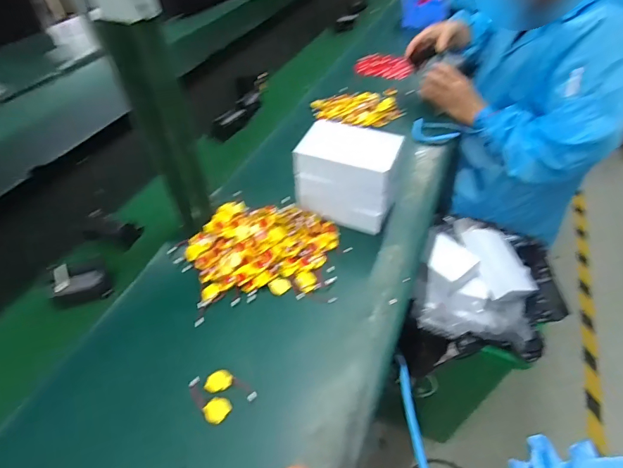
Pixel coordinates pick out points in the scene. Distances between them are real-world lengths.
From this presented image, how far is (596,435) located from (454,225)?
842 millimetres

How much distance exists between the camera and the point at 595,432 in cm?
108.8

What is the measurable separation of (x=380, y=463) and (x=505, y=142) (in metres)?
0.860

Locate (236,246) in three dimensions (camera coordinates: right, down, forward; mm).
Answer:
(-104, 17, 564)

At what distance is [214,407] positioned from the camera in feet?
1.424

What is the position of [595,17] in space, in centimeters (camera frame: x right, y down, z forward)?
(48.9, -37.1, 65.1)

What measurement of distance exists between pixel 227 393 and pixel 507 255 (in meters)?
0.594

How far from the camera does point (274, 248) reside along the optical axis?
1.886 ft

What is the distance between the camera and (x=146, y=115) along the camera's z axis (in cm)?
47.7

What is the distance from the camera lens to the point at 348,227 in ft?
2.013

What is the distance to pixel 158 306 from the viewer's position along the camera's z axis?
20.64 inches

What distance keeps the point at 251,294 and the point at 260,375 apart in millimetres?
110

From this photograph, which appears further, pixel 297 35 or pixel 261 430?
pixel 297 35

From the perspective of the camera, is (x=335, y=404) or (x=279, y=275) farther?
(x=279, y=275)

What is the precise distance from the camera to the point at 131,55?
0.430 metres

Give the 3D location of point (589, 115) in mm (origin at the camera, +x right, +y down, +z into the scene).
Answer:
(490, -208, 668)

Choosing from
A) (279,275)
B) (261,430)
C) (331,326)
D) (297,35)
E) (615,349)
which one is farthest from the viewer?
(615,349)

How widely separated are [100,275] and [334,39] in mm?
1025

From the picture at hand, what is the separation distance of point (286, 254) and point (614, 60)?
0.643 metres

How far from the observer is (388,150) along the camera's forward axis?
1.836 ft

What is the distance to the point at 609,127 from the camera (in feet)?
2.234

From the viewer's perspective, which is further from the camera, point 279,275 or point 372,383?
point 279,275

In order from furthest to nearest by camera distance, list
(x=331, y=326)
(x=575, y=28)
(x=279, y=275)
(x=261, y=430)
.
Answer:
(x=575, y=28) → (x=279, y=275) → (x=331, y=326) → (x=261, y=430)
